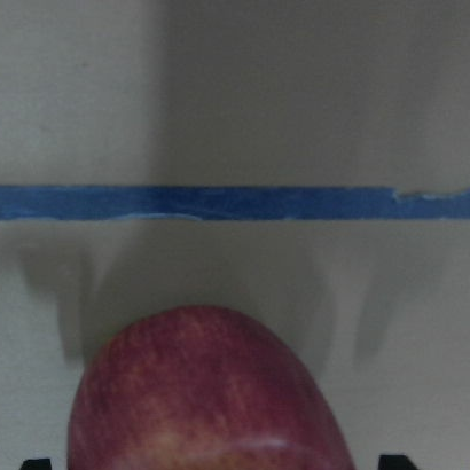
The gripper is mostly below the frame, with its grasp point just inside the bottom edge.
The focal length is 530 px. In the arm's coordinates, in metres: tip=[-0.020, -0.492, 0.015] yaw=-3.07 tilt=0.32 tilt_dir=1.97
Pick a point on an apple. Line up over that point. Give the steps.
Apple: pixel (206, 446)
Spot straight below the gripper: (199, 415)
Offset right in the image: about -0.007 m
Offset up in the image: about 0.040 m (measured in the arm's xy plane; from this camera angle, the point appears below the landing spot)
Image right, in the arm's axes = (cos(yaw), sin(yaw)) = (cos(-3.07), sin(-3.07)) = (-0.997, -0.072)
Image up, in the arm's axes = (-sin(yaw), cos(yaw)) = (0.072, -0.997)
Move = offset right * image right + offset up * image up = -0.007 * (-0.997, -0.072) + 0.040 * (0.072, -0.997) = (0.010, -0.039) m
Target = tip + move = (-0.020, -0.492) + (0.010, -0.039) = (-0.010, -0.531) m
Length of the move = sqrt(0.010^2 + (-0.039)^2) = 0.040 m
Already lined up (within 0.02 m)? 0.040 >= 0.02, so no
